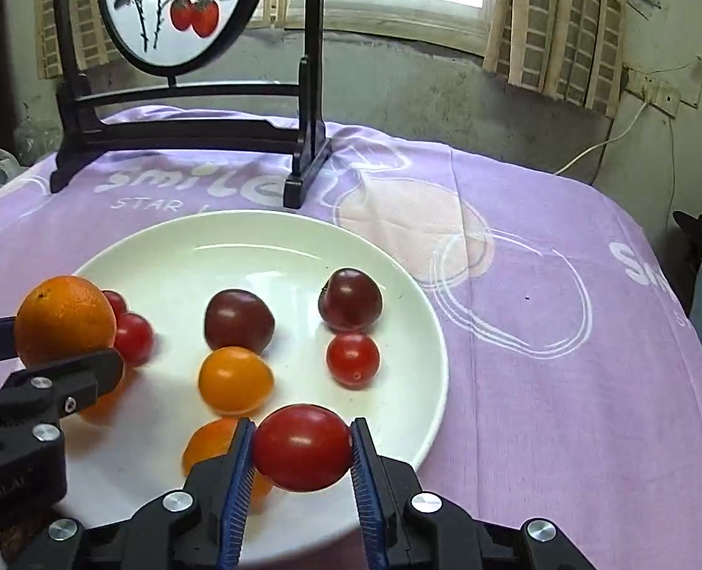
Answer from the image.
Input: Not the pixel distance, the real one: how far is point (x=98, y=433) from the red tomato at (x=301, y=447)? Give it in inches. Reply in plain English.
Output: Measured in 3D, the distance from point (x=98, y=433) to the red tomato at (x=301, y=447) is 5.8 inches.
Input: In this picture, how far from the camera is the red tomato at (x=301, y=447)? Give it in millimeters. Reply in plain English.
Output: From the lens, the red tomato at (x=301, y=447) is about 100 millimeters away.
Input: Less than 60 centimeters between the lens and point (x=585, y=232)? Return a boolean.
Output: True
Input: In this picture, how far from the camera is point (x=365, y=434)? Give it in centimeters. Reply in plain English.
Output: In camera coordinates, point (x=365, y=434) has a depth of 10.5 centimeters.
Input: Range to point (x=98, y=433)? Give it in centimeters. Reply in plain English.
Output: Measured from the camera, point (x=98, y=433) is 16.9 centimeters away.
